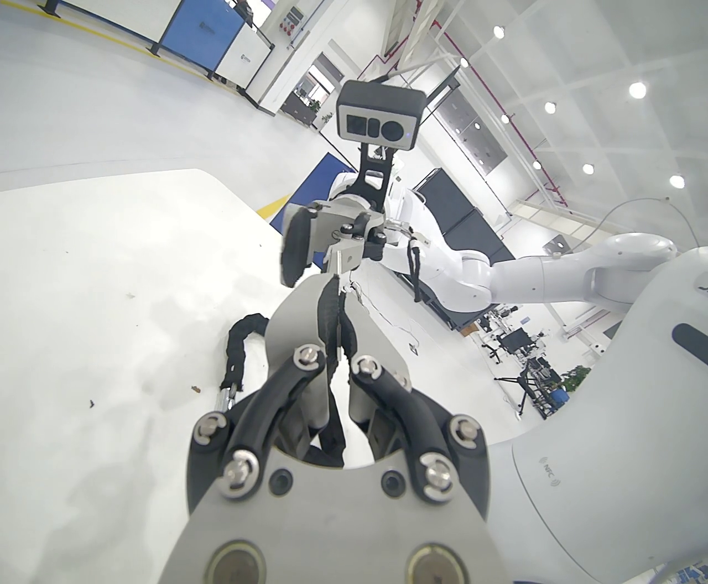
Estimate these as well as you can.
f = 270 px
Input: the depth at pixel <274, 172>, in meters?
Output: approximately 3.391 m
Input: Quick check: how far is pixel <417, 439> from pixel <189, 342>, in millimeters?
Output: approximately 322 mm
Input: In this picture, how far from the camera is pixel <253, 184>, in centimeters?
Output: approximately 261.1 cm
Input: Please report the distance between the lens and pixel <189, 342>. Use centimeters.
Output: approximately 31.8 cm
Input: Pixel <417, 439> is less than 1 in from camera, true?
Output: no
